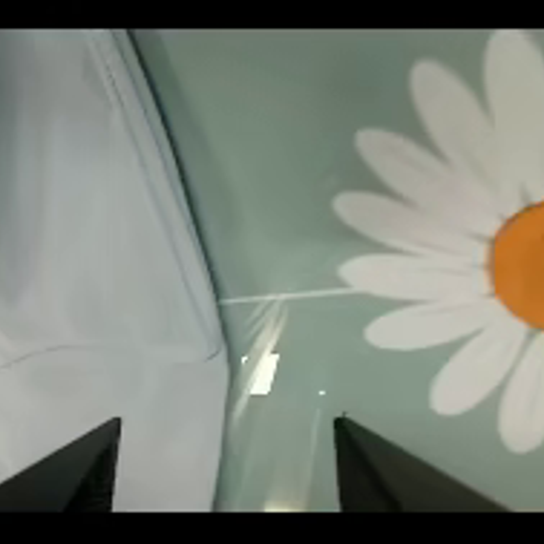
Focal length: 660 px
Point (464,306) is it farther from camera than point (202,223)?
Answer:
no
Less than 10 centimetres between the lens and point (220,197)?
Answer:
no
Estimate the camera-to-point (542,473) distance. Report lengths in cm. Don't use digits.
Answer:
twenty centimetres
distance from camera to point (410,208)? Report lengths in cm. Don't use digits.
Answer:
eighteen centimetres
